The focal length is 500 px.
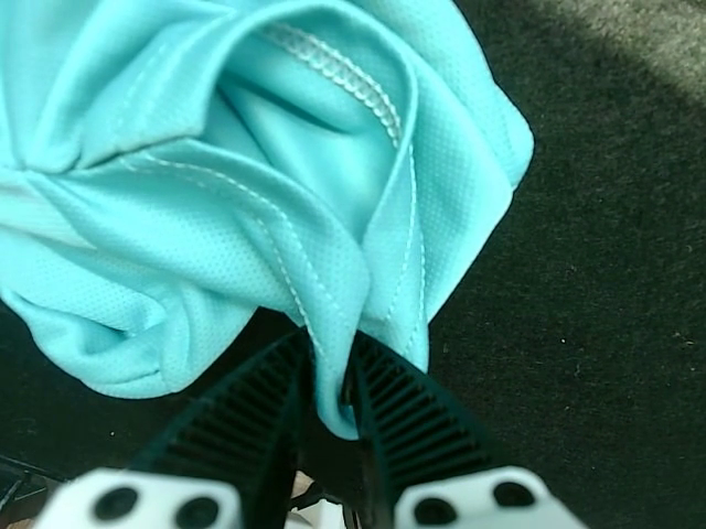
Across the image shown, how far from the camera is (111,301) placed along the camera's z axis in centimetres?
13.9

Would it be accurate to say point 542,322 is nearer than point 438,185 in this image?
No

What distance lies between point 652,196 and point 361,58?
9.2 centimetres

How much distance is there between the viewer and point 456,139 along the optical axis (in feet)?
0.38

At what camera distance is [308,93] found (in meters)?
0.12

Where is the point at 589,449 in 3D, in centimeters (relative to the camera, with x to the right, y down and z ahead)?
(8.7, 7.2, 19.4)

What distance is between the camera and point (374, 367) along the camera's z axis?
112mm

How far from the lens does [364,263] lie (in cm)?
11.9

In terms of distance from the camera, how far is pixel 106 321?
0.462 feet

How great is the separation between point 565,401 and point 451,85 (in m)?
0.12

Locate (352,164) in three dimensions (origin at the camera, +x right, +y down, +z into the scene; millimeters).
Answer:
(-3, -25, 123)

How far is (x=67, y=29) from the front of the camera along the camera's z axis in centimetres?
11.8

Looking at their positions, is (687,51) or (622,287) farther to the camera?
(622,287)

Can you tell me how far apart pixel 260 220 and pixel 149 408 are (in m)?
0.12

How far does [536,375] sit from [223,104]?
13.6 cm

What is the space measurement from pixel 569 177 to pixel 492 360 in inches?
2.71

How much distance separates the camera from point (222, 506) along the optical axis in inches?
2.85

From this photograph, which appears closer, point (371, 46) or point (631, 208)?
point (371, 46)

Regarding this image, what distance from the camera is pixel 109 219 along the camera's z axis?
12.0 centimetres

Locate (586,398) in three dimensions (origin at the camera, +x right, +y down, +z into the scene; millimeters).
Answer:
(80, 49, 181)

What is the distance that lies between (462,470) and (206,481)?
4.2 cm

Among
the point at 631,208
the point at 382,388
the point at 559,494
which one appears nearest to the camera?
the point at 382,388

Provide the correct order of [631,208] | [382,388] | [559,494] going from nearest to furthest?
[382,388], [631,208], [559,494]
